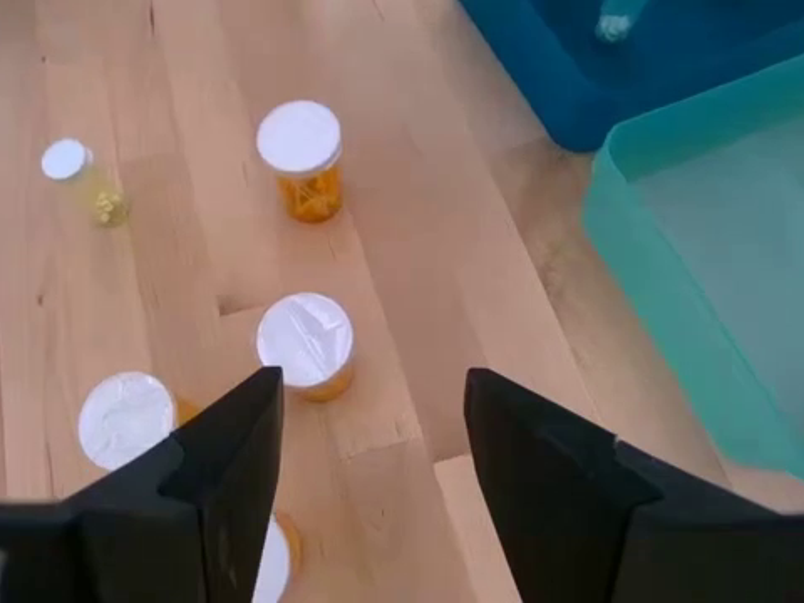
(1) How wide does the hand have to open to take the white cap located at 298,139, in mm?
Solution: 45 mm
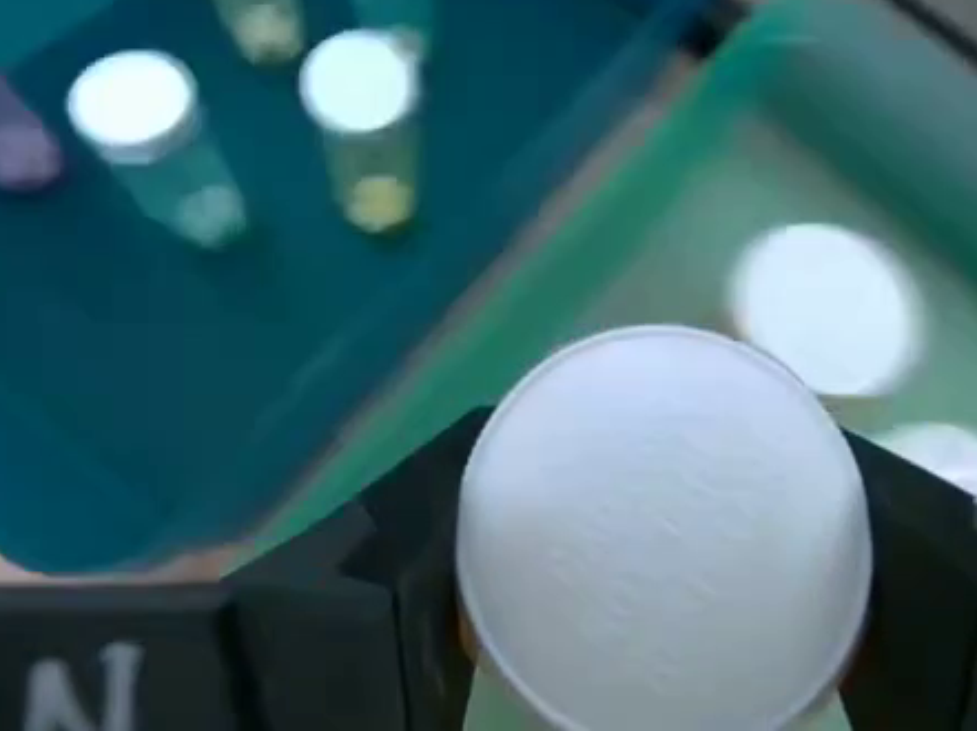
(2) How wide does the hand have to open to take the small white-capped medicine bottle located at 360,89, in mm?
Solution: 25 mm
